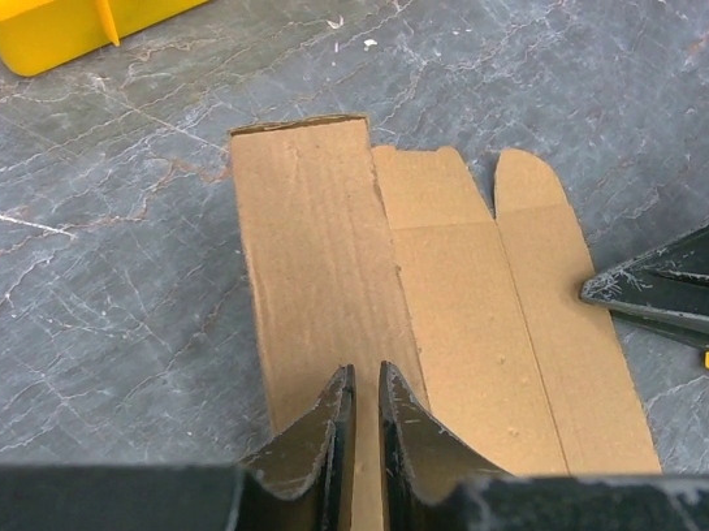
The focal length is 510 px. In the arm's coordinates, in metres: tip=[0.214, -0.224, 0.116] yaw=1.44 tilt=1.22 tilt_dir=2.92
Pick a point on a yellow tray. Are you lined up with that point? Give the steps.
Yellow tray: at (34, 35)
Spot straight below the gripper: (358, 387)
Gap right in the picture: about -0.143 m
Gap up in the picture: about 0.171 m
Picture right, in the arm's axes = (cos(yaw), sin(yaw)) = (cos(1.44), sin(1.44)) = (0.130, 0.991)
Picture up, in the arm's axes = (-sin(yaw), cos(yaw)) = (-0.991, 0.130)
Move = gap right * picture right + gap up * picture up = -0.143 * (0.130, 0.991) + 0.171 * (-0.991, 0.130) = (-0.188, -0.119) m
Target = tip + move = (0.214, -0.224) + (-0.188, -0.119) = (0.026, -0.343) m
Length of the move = sqrt((-0.188)^2 + (-0.119)^2) = 0.222 m
Lined up (within 0.02 m)? 0.222 >= 0.02, so no
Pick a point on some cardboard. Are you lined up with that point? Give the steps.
Cardboard: at (381, 259)
Spot straight below the gripper: (358, 387)
Gap right in the picture: about 0.007 m
Gap up in the picture: about 0.041 m
Picture right, in the arm's axes = (cos(yaw), sin(yaw)) = (cos(1.44), sin(1.44)) = (0.130, 0.991)
Picture up, in the arm's axes = (-sin(yaw), cos(yaw)) = (-0.991, 0.130)
Move = gap right * picture right + gap up * picture up = 0.007 * (0.130, 0.991) + 0.041 * (-0.991, 0.130) = (-0.040, 0.012) m
Target = tip + move = (0.214, -0.224) + (-0.040, 0.012) = (0.174, -0.212) m
Length of the move = sqrt((-0.040)^2 + 0.012^2) = 0.042 m
Lined up (within 0.02 m)? 0.042 >= 0.02, so no
